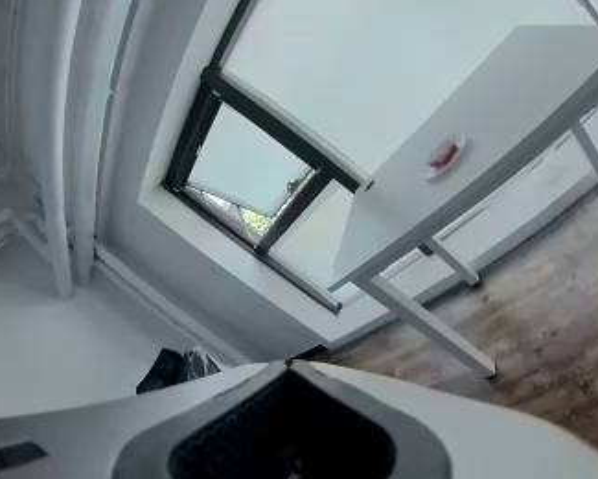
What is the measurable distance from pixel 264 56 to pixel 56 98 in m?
0.996

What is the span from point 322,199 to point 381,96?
0.670 m

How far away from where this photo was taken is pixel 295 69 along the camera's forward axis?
1.268 meters

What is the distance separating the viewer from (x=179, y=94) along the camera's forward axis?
1.254m

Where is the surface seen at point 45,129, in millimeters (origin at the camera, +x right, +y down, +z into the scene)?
(-1074, -445, 863)

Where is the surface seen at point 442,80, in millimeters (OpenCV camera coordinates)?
(683, -735, 1109)

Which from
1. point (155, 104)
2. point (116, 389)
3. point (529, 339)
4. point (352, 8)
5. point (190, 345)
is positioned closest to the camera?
point (529, 339)

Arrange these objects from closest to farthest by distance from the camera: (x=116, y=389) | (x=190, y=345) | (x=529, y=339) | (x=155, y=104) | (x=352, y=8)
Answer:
(x=529, y=339) < (x=352, y=8) < (x=155, y=104) < (x=116, y=389) < (x=190, y=345)

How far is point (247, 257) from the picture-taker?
1.947 metres

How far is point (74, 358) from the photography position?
170.5cm

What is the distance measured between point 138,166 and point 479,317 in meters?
1.981

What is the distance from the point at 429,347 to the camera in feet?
4.151

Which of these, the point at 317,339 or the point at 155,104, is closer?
the point at 155,104

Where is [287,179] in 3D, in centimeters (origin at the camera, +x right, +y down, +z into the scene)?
(-7.0, -38.6, 176.2)

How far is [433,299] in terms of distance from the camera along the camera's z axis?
57.73 inches

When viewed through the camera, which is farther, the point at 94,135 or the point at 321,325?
the point at 321,325

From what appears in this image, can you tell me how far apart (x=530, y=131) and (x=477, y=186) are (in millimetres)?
141

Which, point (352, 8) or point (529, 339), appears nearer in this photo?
point (529, 339)

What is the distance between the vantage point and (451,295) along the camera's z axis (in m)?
1.358

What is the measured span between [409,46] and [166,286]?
7.704 ft

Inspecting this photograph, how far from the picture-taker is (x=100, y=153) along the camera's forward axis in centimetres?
135.9

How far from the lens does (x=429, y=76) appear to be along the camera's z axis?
1117 millimetres

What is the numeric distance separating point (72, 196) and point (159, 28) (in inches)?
42.31
